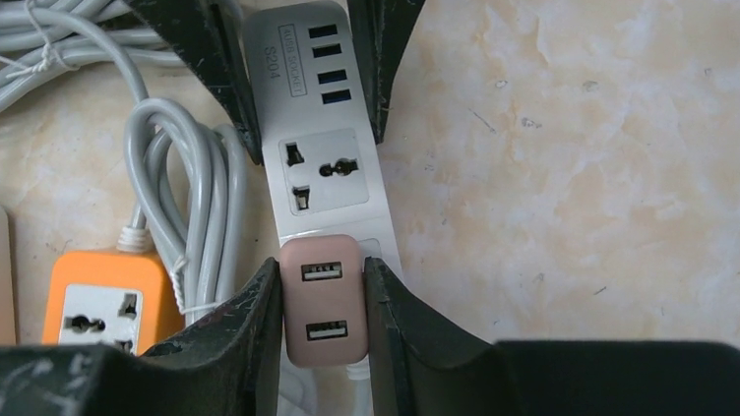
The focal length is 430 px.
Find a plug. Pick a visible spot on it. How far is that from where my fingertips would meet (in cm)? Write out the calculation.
Where the fingertips would meet: at (330, 269), depth: about 14.9 cm
Plug: at (110, 306), depth: about 18.0 cm
Ahead = object depth - fingertip depth = 18.0 - 14.9 = 3.1 cm
Right of the fingertips: about -9.4 cm
Down from the fingertips: about 2.0 cm
Straight-line distance = sqrt(ahead^2 + right^2 + down^2) = sqrt(3.1^2 + (-9.4)^2 + 2.0^2) = 10.1 cm
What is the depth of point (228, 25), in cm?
15.6
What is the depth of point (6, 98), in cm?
20.2
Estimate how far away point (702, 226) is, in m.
0.21
